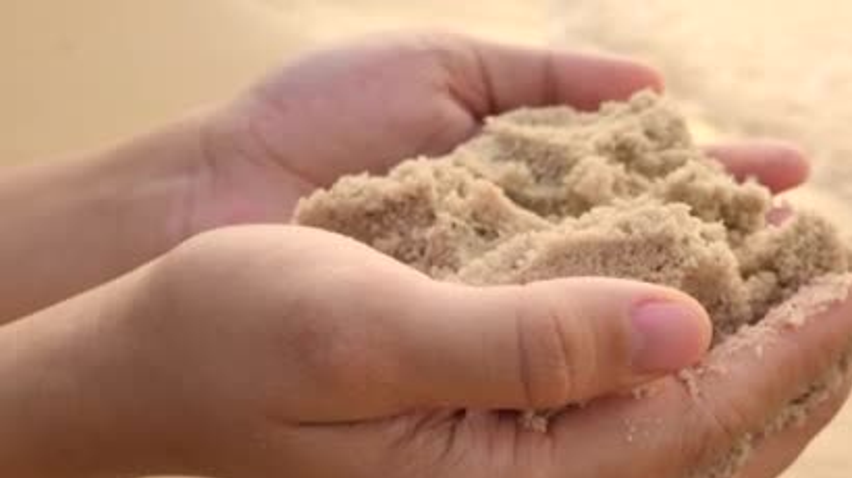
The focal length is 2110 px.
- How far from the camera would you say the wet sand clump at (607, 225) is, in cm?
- 42.2cm
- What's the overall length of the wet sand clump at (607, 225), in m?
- 0.115m
